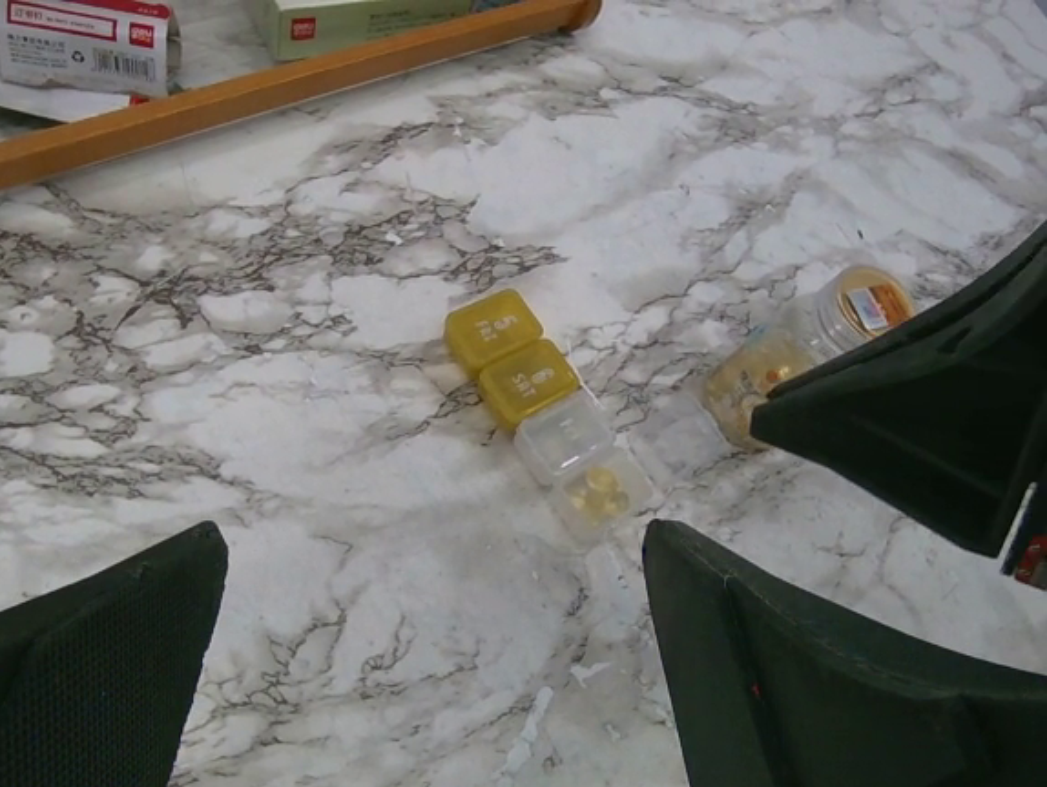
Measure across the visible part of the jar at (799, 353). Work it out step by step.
Real span ≈ 9.8 cm
Edge pixels: (719, 425), (887, 274)
Span in pixels = √((887 − 719)² + (425 − 274)²) = 226 px
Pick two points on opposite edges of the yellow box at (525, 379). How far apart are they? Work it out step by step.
Real span ≈ 2.7 cm
Edge pixels: (511, 356), (543, 407)
Span in pixels = √((543 − 511)² + (407 − 356)²) = 60 px
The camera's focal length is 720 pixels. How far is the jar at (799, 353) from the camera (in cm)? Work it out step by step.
Depth = focal length × real span / span in pixels = 720 × 9.8 / 226 = 31.2 cm
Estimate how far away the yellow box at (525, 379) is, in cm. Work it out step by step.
Depth = focal length × real span / span in pixels = 720 × 2.7 / 60 = 32.4 cm
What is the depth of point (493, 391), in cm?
30.8
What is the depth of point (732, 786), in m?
0.10
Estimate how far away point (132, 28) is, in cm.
30.9
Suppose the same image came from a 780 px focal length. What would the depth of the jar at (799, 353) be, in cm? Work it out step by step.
Depth = focal length × real span / span in pixels = 780 × 9.8 / 226 = 33.8 cm
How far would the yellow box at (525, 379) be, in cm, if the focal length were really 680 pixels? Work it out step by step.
Depth = focal length × real span / span in pixels = 680 × 2.7 / 60 = 30.6 cm
